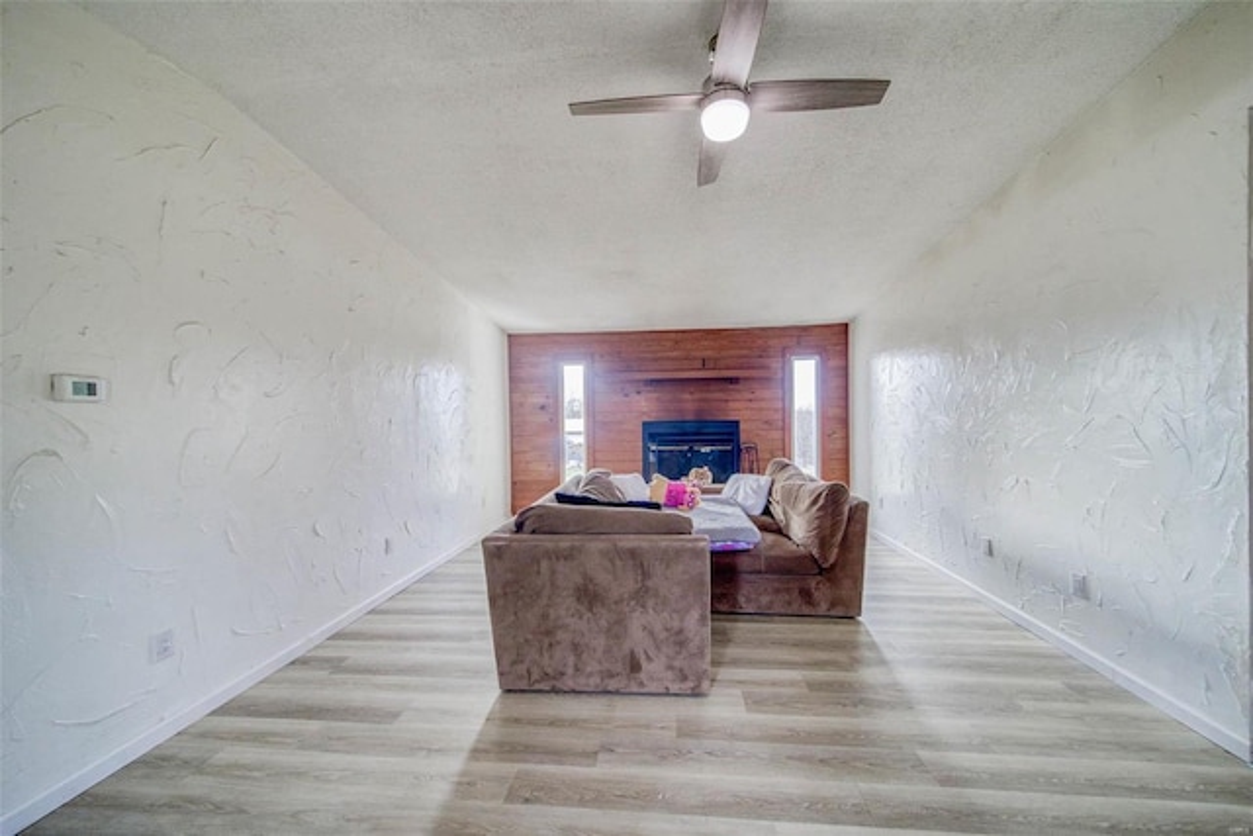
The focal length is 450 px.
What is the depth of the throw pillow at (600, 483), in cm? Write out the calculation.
Opposite edges: (578, 484), (625, 499)
Actual size ~ 34.2 cm
Apparent size = sqrt((625 - 578)**2 + (499 - 484)**2) = 49 px
Depth = focal length * actual size / apparent size = 450 * 34.2 / 49 = 314.1 cm
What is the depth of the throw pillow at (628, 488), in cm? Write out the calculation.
Opposite edges: (614, 484), (648, 485)
Actual size ~ 31.4 cm
Apparent size = sqrt((648 - 614)**2 + (485 - 484)**2) = 34 px
Depth = focal length * actual size / apparent size = 450 * 31.4 / 34 = 415.6 cm
